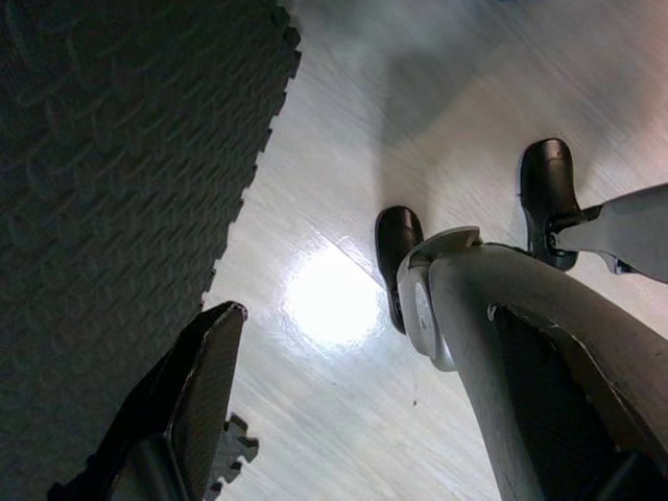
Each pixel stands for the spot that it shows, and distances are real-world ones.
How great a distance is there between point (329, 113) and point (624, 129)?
414mm

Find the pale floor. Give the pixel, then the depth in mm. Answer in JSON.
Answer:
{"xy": [344, 157], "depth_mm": 598}

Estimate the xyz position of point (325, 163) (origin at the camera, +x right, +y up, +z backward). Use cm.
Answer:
(-1.6, 12.1, -60.1)

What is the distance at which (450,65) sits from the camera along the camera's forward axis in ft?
1.879

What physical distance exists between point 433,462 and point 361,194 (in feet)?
1.552

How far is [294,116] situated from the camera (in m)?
0.591

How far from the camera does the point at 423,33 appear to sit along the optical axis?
56.1 cm

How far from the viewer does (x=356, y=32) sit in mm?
563

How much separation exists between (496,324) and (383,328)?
0.559 metres

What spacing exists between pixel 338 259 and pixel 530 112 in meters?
0.341

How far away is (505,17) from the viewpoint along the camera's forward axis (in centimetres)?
55.7

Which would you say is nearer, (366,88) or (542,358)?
(542,358)

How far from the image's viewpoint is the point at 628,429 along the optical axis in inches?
2.58

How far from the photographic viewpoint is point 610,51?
567 mm

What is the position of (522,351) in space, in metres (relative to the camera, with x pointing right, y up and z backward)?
(0.043, -0.023, -0.097)

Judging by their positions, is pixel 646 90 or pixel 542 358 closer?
pixel 542 358

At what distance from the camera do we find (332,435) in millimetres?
708
